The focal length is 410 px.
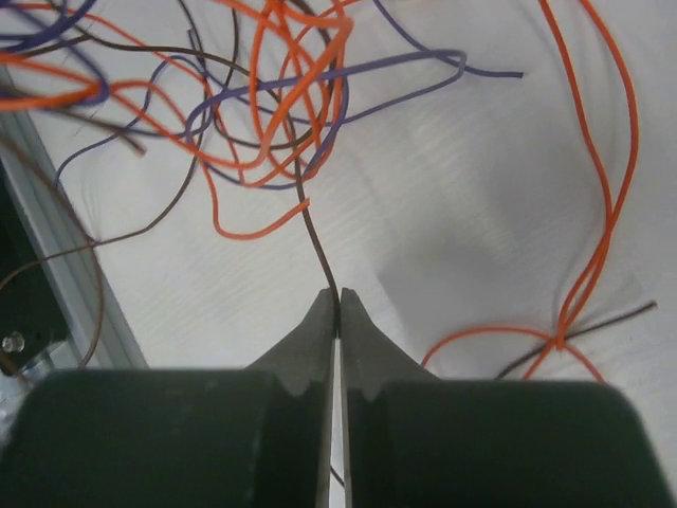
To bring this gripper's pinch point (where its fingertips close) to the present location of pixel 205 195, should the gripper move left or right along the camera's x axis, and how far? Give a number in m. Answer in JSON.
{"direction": "left", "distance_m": 0.068}

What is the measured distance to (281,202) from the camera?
192 millimetres

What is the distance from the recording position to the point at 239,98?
196mm

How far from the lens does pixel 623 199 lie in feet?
0.47

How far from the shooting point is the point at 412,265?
0.17 meters

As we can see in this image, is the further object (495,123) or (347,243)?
(347,243)

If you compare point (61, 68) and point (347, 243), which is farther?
point (61, 68)

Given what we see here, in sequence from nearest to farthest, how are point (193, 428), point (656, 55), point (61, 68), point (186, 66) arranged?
point (193, 428) < point (656, 55) < point (186, 66) < point (61, 68)

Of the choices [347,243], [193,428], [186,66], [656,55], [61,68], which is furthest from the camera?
[61,68]

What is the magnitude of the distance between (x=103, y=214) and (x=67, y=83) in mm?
84

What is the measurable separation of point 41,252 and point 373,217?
0.727 ft

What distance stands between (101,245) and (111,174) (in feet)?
0.14

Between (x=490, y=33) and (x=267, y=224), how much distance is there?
0.395 feet

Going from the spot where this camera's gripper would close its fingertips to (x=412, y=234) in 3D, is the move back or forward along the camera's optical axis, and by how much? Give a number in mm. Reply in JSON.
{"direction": "forward", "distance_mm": 22}

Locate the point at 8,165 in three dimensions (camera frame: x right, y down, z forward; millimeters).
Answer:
(-218, -54, 267)

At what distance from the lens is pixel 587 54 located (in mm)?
143

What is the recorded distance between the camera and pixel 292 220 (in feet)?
0.62

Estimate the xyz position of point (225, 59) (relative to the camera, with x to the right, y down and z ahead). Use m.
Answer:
(-0.056, -0.090, 0.195)

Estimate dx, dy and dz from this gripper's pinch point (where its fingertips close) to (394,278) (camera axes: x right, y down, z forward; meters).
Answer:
(0.022, -0.006, 0.026)

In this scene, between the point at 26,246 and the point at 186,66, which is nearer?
the point at 186,66

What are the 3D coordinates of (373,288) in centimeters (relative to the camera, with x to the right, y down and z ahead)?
(1.3, 1.6, 17.9)

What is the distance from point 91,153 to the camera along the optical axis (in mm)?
236

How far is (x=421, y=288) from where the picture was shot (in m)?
0.17

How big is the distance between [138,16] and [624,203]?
0.789ft

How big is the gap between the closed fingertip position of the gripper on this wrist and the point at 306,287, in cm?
4.5

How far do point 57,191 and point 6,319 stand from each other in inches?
3.50

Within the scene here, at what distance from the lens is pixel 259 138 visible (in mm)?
183
